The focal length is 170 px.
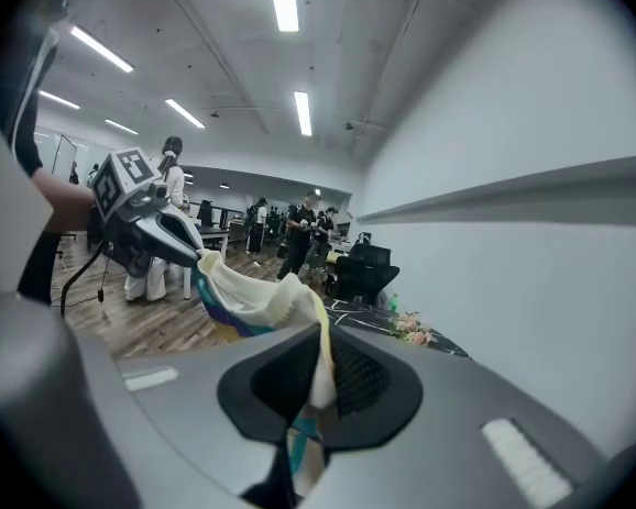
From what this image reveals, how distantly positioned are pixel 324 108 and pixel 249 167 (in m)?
2.598

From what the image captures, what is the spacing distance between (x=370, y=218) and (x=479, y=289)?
2.617 m

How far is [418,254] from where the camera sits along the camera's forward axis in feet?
4.563

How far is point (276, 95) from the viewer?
92.26 inches

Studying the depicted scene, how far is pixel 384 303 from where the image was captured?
6.086 ft

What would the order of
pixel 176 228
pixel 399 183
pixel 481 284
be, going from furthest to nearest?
pixel 399 183
pixel 481 284
pixel 176 228

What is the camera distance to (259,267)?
11.058 feet

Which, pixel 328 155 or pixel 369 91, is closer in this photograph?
pixel 369 91

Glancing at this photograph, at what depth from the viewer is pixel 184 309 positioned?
1.432 meters

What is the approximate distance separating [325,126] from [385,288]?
11.372ft

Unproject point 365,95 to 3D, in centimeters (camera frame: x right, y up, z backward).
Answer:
(72.1, 250.5, -188.3)

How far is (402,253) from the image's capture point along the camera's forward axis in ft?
5.647

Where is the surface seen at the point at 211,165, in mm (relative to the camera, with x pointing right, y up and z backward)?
(-3115, 2518, -3996)

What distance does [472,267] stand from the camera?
759 millimetres

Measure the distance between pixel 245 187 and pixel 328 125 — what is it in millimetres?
3125

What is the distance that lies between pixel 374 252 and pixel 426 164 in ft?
3.115

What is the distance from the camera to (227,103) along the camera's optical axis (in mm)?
2695

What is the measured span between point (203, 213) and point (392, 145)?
4012mm

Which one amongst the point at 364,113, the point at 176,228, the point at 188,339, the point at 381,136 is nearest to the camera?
the point at 176,228

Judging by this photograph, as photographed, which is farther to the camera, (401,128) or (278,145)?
(278,145)

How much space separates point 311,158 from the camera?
13.078ft

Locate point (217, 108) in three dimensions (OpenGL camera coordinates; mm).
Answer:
(-2436, 3363, -2745)

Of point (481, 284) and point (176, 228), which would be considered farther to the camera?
point (481, 284)
